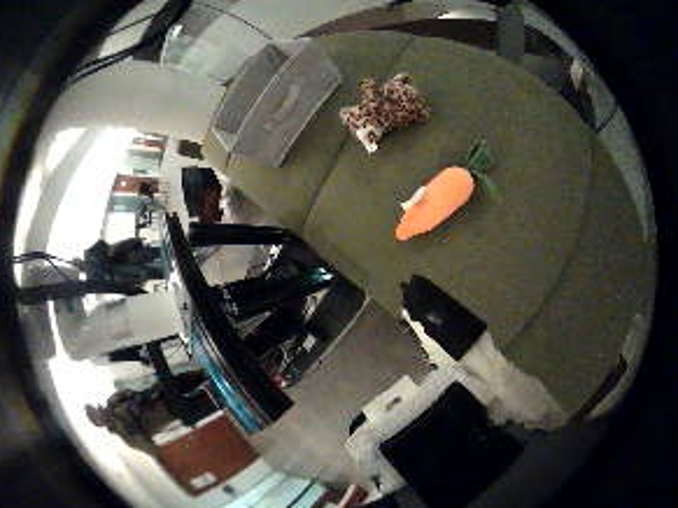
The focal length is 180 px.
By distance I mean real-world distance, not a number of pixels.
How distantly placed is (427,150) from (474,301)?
1.019 feet

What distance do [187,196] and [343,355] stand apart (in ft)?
5.338

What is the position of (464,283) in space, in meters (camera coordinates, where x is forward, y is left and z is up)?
(0.279, -0.236, -0.054)

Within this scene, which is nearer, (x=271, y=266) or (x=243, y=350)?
(x=243, y=350)

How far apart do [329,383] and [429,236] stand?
123.0 cm

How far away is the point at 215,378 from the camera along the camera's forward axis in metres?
0.243

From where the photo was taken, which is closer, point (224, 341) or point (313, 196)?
point (224, 341)

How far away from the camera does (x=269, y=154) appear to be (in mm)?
431

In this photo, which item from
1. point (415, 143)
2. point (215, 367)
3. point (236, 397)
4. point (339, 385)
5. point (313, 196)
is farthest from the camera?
point (339, 385)

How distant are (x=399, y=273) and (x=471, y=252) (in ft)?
0.482

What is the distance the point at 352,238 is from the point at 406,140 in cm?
24.7

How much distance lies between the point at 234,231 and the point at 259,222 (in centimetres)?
91.7

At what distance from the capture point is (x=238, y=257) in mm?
1470

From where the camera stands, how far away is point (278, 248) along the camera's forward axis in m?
0.667

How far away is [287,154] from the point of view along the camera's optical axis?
477 millimetres

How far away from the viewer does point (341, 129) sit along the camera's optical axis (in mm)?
387

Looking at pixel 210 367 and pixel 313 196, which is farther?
pixel 313 196

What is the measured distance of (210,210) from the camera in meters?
1.197

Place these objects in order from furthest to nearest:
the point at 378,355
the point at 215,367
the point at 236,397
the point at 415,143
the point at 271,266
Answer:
the point at 378,355, the point at 271,266, the point at 415,143, the point at 215,367, the point at 236,397

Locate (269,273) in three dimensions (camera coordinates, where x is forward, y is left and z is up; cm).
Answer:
(72.3, 30.6, -8.6)

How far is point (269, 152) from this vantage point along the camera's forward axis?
0.424 m

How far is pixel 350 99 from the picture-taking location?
0.365 meters

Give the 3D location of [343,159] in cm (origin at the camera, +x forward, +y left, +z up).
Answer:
(39.1, -1.2, 23.1)
